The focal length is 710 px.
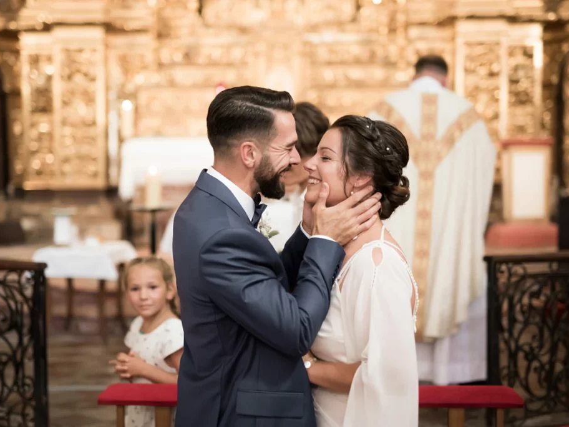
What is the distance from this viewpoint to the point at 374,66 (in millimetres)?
10723

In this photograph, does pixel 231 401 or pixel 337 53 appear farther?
pixel 337 53

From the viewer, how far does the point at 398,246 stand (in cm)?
224

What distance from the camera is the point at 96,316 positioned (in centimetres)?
707

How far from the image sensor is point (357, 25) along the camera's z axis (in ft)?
36.0

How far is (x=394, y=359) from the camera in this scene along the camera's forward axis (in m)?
2.05

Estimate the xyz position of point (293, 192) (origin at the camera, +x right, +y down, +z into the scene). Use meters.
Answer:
(0.05, -0.11, 3.91)

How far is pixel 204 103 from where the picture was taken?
1042cm

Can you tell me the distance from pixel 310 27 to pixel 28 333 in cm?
793

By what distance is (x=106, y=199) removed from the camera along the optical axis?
10483mm

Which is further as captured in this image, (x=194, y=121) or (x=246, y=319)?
(x=194, y=121)

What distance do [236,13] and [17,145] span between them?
13.2ft

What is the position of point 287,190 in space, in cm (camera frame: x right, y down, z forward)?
(1, -12, 375)

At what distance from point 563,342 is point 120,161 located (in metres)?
7.56

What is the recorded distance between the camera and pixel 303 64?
10468 millimetres

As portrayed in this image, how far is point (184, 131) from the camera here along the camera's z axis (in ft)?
33.9

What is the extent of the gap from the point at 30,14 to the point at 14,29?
0.56 meters

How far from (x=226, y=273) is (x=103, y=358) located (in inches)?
167

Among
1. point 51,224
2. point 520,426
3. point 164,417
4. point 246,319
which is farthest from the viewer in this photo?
point 51,224

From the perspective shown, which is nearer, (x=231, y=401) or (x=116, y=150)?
(x=231, y=401)

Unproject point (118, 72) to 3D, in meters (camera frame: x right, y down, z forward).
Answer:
(-2.53, -2.15, 10.81)

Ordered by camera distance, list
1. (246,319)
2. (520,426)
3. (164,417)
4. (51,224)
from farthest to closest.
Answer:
(51,224)
(520,426)
(164,417)
(246,319)

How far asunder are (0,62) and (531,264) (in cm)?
846
